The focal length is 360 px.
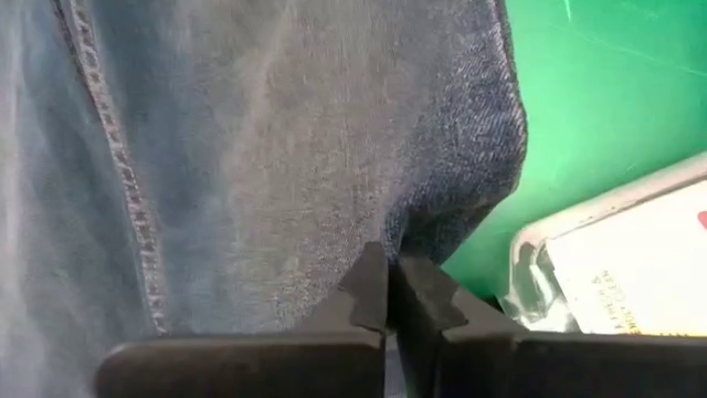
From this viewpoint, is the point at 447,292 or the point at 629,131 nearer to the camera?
the point at 447,292

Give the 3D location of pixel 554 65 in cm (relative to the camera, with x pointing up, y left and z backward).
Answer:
(7.8, -11.6, -20.6)

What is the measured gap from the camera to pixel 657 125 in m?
0.194

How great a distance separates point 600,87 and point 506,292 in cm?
12.8

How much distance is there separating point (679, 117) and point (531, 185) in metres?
0.082

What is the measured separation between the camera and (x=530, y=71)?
0.209 meters

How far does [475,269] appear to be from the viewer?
216mm

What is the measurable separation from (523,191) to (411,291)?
6.43 inches

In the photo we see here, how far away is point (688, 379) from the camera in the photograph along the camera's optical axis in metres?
0.036

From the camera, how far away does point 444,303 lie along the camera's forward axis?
0.066m

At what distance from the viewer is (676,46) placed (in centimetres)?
19.2

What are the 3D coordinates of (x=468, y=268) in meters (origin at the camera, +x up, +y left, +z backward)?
(-0.041, -0.070, -0.217)

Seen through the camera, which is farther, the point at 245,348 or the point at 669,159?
the point at 669,159

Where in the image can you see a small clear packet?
(618, 265)

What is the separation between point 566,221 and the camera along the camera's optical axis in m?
0.193

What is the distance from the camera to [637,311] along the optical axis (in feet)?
0.523

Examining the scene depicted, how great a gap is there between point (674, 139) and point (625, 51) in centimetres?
5.5

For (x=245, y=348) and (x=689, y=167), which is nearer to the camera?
(x=245, y=348)
